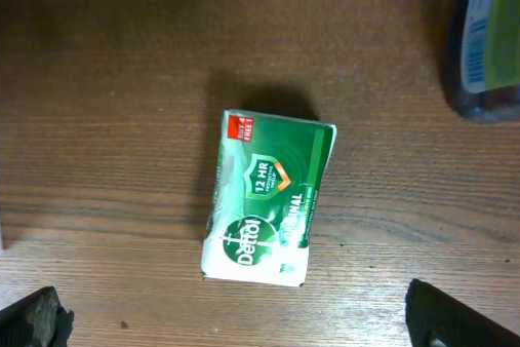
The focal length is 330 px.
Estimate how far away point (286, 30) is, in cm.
17.7
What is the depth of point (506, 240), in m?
0.189
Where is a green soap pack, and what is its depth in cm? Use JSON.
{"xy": [276, 148], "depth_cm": 15.9}
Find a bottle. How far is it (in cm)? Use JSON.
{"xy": [496, 78], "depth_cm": 13.6}
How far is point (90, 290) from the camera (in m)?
0.216
